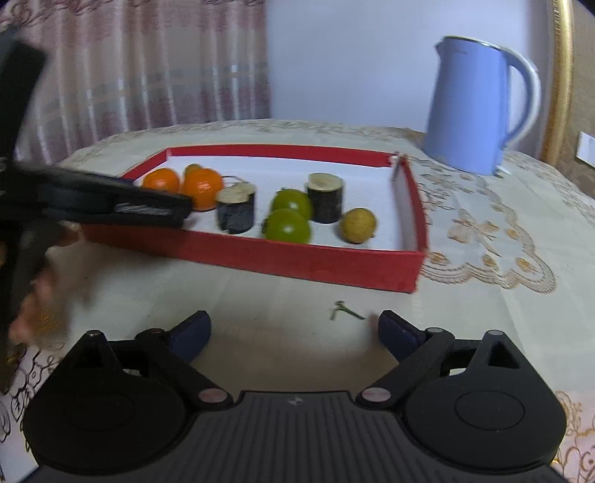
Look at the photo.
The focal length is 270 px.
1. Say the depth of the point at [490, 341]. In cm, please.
7.1 centimeters.
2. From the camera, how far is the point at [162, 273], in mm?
197 millimeters.
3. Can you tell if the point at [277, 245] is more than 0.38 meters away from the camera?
No.
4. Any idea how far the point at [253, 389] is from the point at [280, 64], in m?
1.395 meters.
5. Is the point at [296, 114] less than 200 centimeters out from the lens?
Yes.
